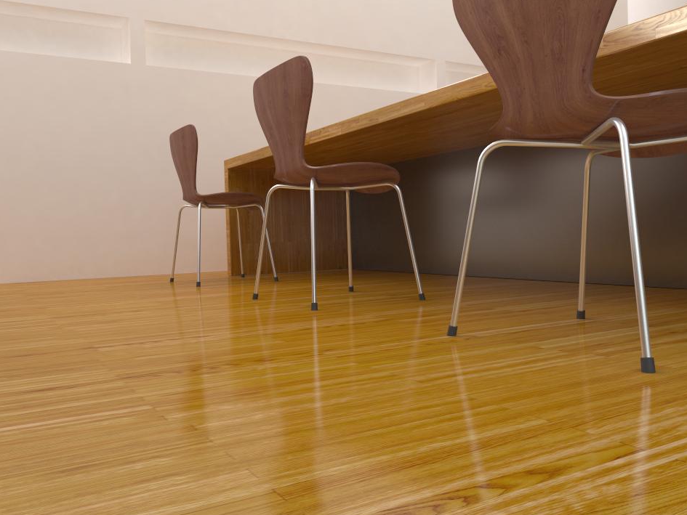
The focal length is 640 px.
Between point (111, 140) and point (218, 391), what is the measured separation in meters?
3.09

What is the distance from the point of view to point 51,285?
3025 mm

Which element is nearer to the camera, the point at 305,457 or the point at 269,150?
the point at 305,457

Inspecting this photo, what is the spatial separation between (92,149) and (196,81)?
74 cm

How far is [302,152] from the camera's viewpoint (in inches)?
71.6

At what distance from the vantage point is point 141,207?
3676 millimetres

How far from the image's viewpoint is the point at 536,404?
73cm

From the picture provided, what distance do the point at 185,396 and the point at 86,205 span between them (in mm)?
3007

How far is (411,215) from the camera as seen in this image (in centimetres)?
318

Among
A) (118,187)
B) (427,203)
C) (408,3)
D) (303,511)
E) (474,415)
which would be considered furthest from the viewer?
(408,3)

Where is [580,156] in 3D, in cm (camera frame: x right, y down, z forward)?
(84, -36, 230)

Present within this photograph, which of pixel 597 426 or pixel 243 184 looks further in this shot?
pixel 243 184

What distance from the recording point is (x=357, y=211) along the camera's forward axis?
11.9 feet

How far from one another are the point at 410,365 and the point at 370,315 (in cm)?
60

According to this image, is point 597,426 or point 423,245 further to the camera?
point 423,245

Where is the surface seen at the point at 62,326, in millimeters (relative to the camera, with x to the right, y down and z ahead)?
(-670, 165, 1532)

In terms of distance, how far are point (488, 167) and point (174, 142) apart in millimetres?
1401

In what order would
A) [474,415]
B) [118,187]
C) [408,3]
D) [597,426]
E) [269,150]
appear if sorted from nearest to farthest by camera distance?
[597,426] < [474,415] < [269,150] < [118,187] < [408,3]

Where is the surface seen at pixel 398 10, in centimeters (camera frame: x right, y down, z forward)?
(39, -175, 455)

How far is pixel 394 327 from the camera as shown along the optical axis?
1366 millimetres

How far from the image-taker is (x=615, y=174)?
218 centimetres

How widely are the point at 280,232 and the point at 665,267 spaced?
6.51 feet

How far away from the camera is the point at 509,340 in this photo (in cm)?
116
